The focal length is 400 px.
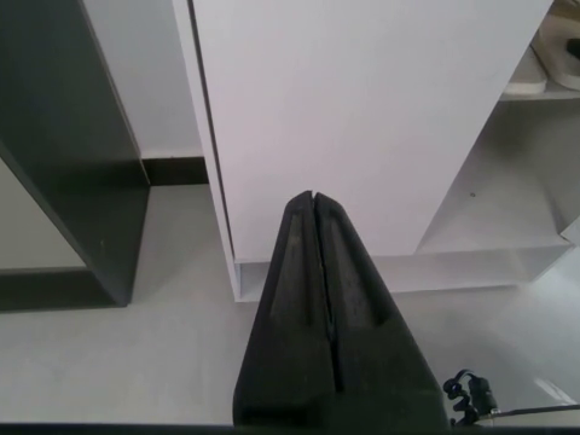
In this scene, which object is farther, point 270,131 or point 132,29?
point 132,29

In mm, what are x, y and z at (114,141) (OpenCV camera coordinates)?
(-260, -111, 576)

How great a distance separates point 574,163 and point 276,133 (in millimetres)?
422

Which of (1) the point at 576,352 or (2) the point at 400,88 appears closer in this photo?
(2) the point at 400,88

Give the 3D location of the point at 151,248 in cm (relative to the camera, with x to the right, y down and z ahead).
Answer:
(-24.2, 5.4, 68.2)

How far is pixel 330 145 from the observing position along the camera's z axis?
35.7cm

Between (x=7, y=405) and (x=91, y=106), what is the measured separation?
423 millimetres

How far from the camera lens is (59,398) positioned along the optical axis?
0.54 m

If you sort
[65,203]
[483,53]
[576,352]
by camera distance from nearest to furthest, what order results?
[483,53]
[65,203]
[576,352]

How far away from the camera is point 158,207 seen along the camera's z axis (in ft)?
2.39

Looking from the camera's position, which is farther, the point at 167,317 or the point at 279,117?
the point at 167,317

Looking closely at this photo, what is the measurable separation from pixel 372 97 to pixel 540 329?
1.721 ft

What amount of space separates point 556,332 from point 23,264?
769 millimetres

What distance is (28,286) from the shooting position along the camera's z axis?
0.58 metres

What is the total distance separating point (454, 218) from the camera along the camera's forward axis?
56.1cm

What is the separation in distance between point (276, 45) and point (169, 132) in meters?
0.43

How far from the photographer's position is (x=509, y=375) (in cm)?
58.1

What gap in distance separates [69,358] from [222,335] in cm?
22.5

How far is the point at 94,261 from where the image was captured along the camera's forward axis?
1.624 ft

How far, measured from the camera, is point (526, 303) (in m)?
0.65

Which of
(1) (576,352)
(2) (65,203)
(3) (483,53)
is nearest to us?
(3) (483,53)

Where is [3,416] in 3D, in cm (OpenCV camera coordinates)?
(-39.1, 27.1, 52.0)

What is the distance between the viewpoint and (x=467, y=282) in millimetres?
645
